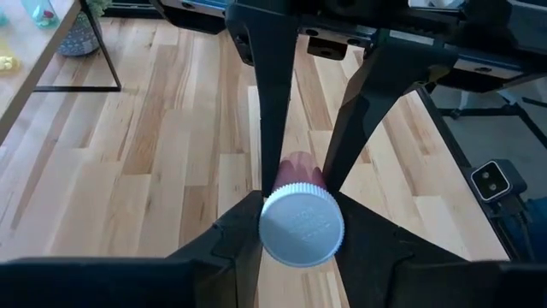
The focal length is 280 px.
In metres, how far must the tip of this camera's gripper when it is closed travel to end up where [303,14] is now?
0.08

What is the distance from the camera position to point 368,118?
12.6cm

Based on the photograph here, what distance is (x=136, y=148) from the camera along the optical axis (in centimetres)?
38.3

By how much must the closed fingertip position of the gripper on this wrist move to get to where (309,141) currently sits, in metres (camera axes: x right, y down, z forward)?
(0.042, -0.041, 0.313)

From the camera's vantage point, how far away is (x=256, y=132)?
1.388ft

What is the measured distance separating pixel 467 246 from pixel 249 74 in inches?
16.44

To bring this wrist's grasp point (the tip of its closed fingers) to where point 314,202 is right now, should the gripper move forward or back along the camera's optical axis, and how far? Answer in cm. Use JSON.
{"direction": "back", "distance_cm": 2.8}

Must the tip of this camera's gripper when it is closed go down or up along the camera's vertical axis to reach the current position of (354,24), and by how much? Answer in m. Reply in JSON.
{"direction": "up", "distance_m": 0.075}

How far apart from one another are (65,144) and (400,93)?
1.403 ft

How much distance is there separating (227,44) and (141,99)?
0.680 feet

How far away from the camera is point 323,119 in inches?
17.80

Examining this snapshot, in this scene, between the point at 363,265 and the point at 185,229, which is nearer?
the point at 363,265

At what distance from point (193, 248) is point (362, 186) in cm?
35.3

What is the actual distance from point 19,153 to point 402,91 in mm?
460

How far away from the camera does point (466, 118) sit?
1829mm

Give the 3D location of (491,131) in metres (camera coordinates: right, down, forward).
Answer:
(1.409, -0.162, 1.782)

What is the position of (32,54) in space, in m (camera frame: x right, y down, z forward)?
(-0.229, -0.096, 0.258)

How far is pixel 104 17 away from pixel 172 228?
488mm

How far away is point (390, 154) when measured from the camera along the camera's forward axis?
0.42 metres

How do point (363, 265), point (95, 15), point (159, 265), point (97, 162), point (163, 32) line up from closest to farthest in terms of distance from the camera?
point (159, 265), point (363, 265), point (97, 162), point (95, 15), point (163, 32)

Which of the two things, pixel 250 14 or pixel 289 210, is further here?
pixel 250 14

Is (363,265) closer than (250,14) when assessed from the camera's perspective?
Yes

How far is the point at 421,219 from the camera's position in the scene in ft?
1.20

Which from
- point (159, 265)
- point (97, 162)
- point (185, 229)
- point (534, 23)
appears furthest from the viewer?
point (97, 162)

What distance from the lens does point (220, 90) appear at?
0.47 metres

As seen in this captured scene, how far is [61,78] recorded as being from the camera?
446mm

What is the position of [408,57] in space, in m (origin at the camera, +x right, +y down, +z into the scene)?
(0.056, -0.041, 0.115)
